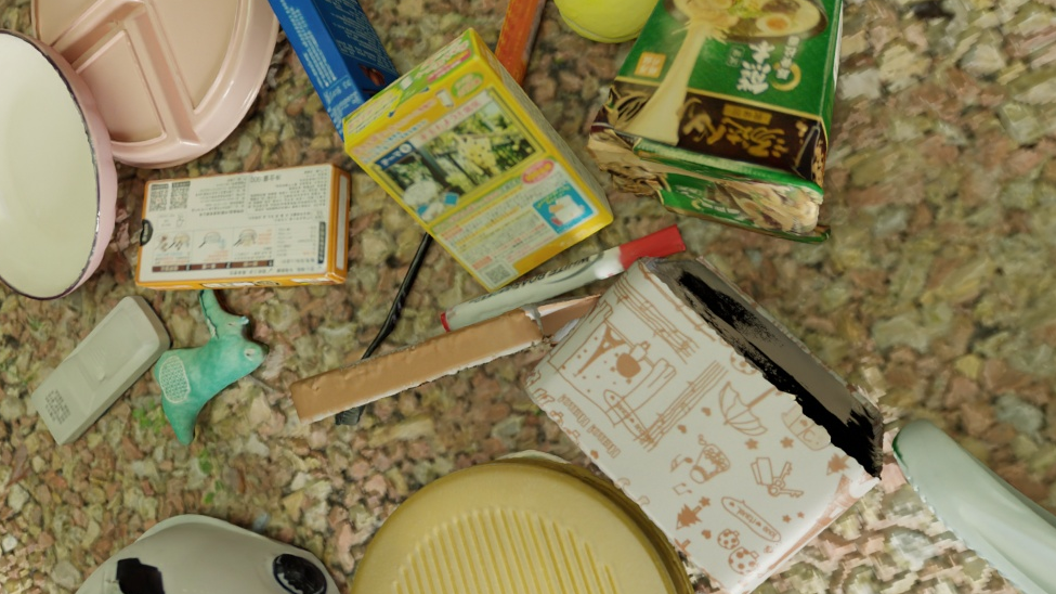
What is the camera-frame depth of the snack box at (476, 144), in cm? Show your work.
Edges: (398, 77), (548, 260)
True size parallel to the image plane: about 13.0 cm
Apparent size = sqrt((548 - 398)^2 + (260 - 77)^2) = 237 px
Focal length: about 990 px
Distance from the camera = focal length * true size / apparent size = 990 * 13.0 / 237 = 54.3 cm
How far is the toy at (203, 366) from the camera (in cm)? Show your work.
Edges: (248, 318), (163, 411)
True size parallel to the image plane: about 8.7 cm
Apparent size = sqrt((248 - 163)^2 + (411 - 318)^2) = 126 px
Distance from the camera = focal length * true size / apparent size = 990 * 8.7 / 126 = 68.4 cm
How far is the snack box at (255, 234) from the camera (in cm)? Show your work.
Edges: (143, 234), (348, 226)
True size parallel to the image plane: about 13.7 cm
Apparent size = sqrt((348 - 143)^2 + (234 - 226)^2) = 205 px
Distance from the camera = focal length * true size / apparent size = 990 * 13.7 / 205 = 66.2 cm
